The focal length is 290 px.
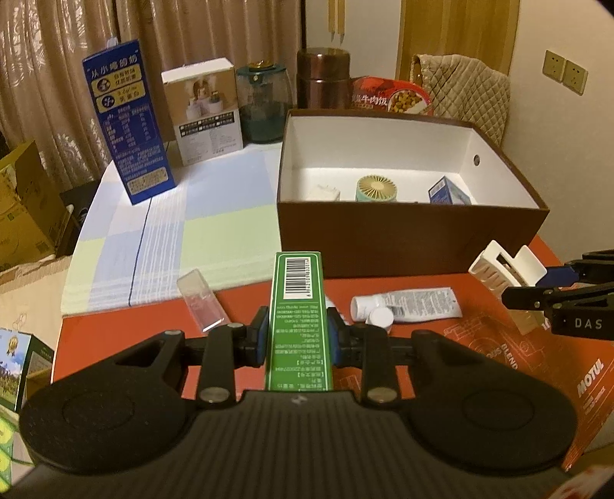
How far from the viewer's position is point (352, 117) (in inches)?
17.01

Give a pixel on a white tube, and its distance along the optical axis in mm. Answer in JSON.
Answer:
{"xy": [411, 305], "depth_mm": 305}

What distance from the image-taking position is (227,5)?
948 millimetres

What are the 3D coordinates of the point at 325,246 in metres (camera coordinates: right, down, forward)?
(0.028, 0.003, 0.306)

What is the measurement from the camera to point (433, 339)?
0.283 ft

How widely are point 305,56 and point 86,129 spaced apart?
136.5 cm

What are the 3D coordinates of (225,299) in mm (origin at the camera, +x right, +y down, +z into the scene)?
(-89, 68, 335)

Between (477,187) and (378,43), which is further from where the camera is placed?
(378,43)

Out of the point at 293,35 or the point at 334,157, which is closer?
the point at 334,157

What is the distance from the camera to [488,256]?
0.200m

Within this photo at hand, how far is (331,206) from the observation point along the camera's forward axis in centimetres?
26.5

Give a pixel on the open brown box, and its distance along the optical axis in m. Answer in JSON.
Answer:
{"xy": [403, 238], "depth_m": 0.294}

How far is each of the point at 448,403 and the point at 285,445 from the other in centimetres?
3.8

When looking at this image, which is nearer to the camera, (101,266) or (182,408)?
(182,408)

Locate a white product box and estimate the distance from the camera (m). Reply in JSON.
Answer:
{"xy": [203, 111], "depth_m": 0.473}

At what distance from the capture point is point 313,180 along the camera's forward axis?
1.598 ft

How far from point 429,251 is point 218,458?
0.318 m

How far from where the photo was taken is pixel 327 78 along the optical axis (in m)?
0.491

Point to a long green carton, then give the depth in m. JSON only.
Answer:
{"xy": [297, 307], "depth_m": 0.138}

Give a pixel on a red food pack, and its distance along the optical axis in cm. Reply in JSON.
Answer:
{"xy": [392, 96], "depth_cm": 56.1}

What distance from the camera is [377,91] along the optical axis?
22.10 inches

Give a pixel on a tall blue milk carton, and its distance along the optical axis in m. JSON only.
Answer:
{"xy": [127, 127], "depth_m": 0.362}

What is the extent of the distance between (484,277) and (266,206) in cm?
32.8
